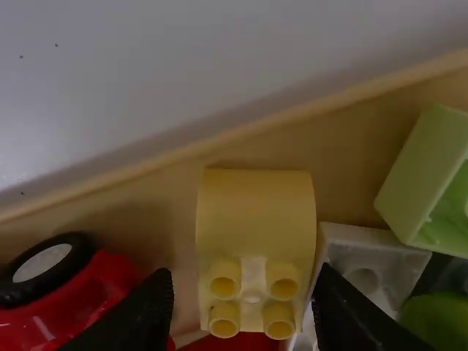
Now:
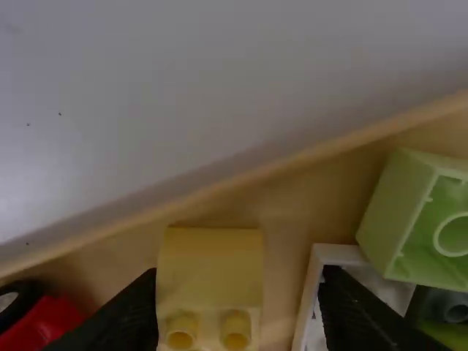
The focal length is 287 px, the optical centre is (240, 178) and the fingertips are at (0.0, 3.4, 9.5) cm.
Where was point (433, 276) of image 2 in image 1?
[459, 246]
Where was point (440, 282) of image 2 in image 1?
[465, 253]
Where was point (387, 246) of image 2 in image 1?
[414, 210]
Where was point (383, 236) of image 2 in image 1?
[409, 200]
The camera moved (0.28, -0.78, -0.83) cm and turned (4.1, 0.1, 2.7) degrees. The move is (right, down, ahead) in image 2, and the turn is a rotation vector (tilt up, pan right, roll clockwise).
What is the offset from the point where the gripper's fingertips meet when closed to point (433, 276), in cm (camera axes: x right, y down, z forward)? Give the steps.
Same point in image 1: (459, 246)
Lens distortion: small
Corrected for the turn = (459, 246) rotated by (-4.1, -0.1, -2.7) degrees = (466, 257)
Parallax in x = 466 - 433 = 33 px
Pixels from centre = 466 - 240 = 226 px
Depth = (focal length · move right - pixels from centre · move ahead) / parallax = (287 · 0.28 - 226 · (-0.83)) / 33 = (80.36 - (-187.58)) / 33 = 267.94 / 33 = 8.1 cm
Right of the camera = (x - centre x) · depth / focal length = (433 - 240) · 8.1 / 287 = 5.4 cm
Down from the camera = (y - centre y) · depth / focal length = (276 - 178) · 8.1 / 287 = 2.8 cm
Offset = (right, down, depth) - fingertips = (5.4, 2.8, 8.1) - (0.0, 3.4, 9.5) = (5.4, -0.6, -1.4) cm
Between the fingers? no
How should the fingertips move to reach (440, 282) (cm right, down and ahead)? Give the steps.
Same point in image 1: (465, 253)
Lens distortion: small
Corrected for the turn = (465, 253) rotated by (-4.1, -0.1, -2.7) degrees = (473, 264)
Parallax in x = 473 - 440 = 33 px
Pixels from centre = 473 - 240 = 233 px
Depth = (focal length · move right - pixels from centre · move ahead) / parallax = (287 · 0.28 - 233 · (-0.83)) / 33 = (80.36 - (-193.39)) / 33 = 273.75 / 33 = 8.3 cm
Right of the camera ≈ 5.9 cm
Down from the camera ≈ 3.1 cm
Offset = (right, down, depth) - fingertips = (5.9, 3.1, 8.3) - (0.0, 3.4, 9.5) = (5.9, -0.3, -1.2) cm
Between the fingers? no
